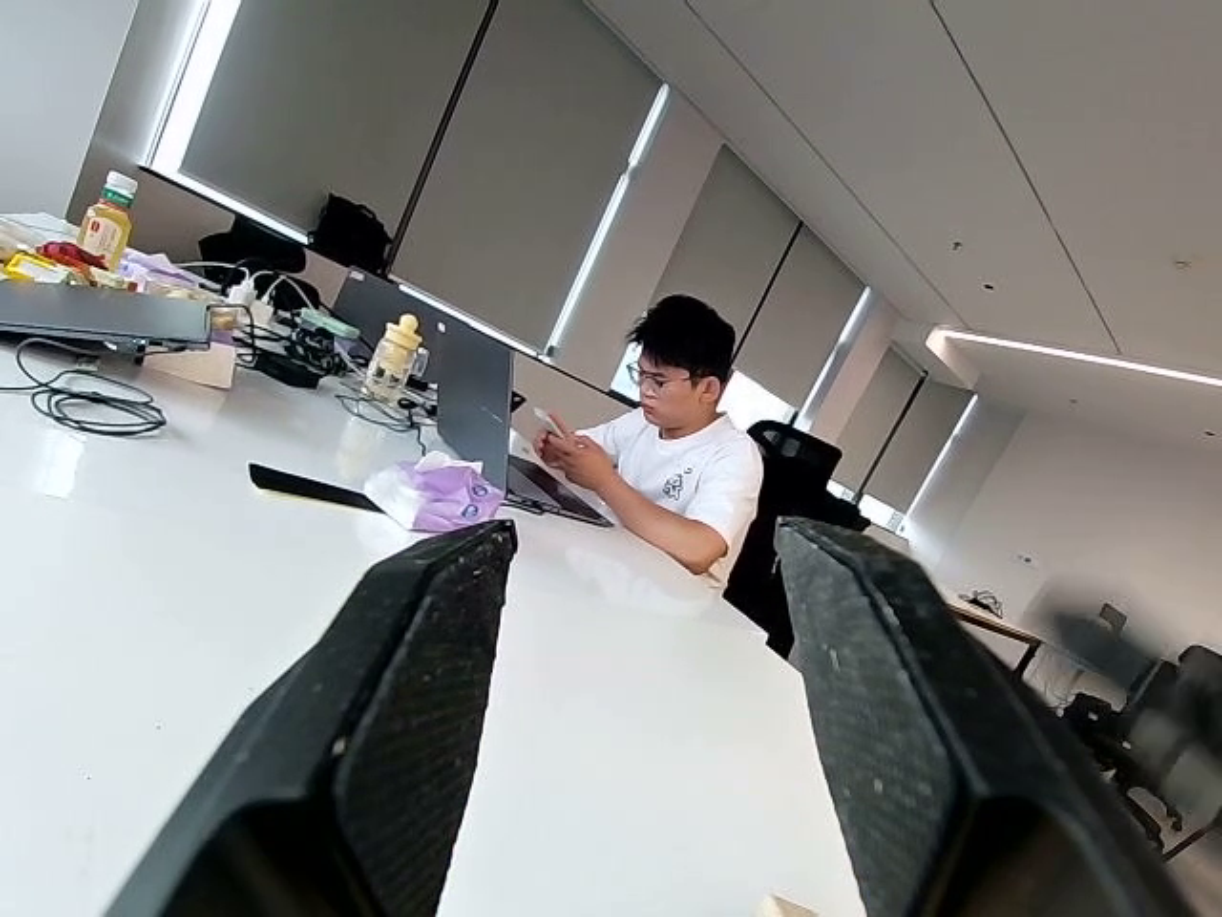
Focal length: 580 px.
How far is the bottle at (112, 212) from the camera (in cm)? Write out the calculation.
Physical size ≈ 13.4 cm
Edges: (96, 254), (127, 175)
Apparent size = √((127 - 96)² + (254 - 175)²) = 85 px
Distance = focal length · physical size / apparent size = 580 · 13.4 / 85 = 91.4 cm
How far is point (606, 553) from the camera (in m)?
0.903
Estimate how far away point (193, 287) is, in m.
1.079
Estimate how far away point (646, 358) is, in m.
1.196
